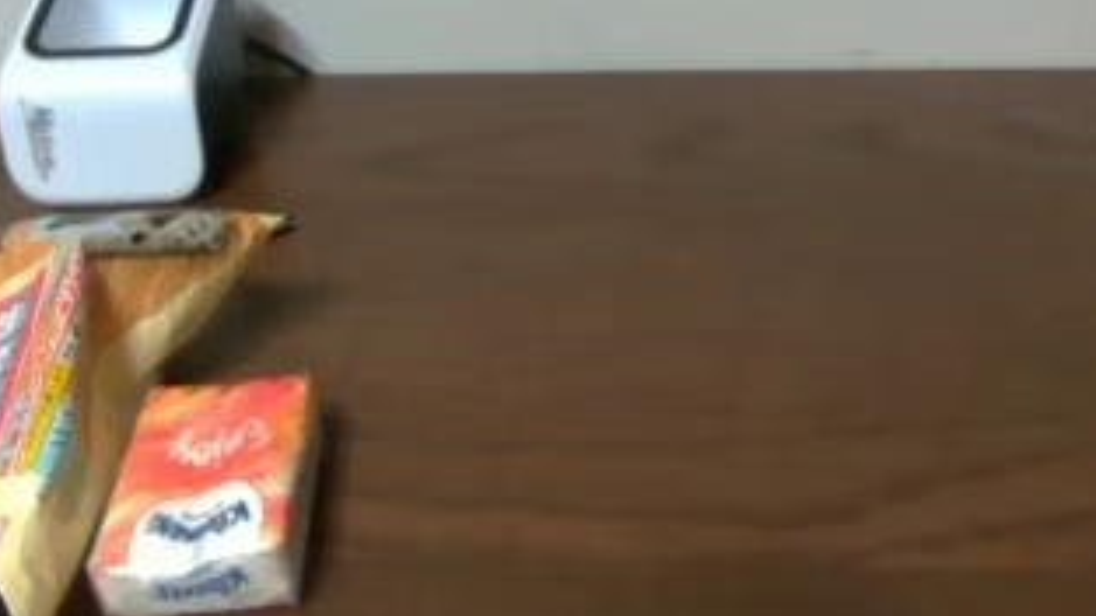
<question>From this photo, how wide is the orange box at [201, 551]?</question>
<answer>5.3 centimetres</answer>
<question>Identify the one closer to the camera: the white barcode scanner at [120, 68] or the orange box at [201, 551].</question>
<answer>The orange box</answer>
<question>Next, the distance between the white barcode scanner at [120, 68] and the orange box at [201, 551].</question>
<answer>26.4 centimetres</answer>
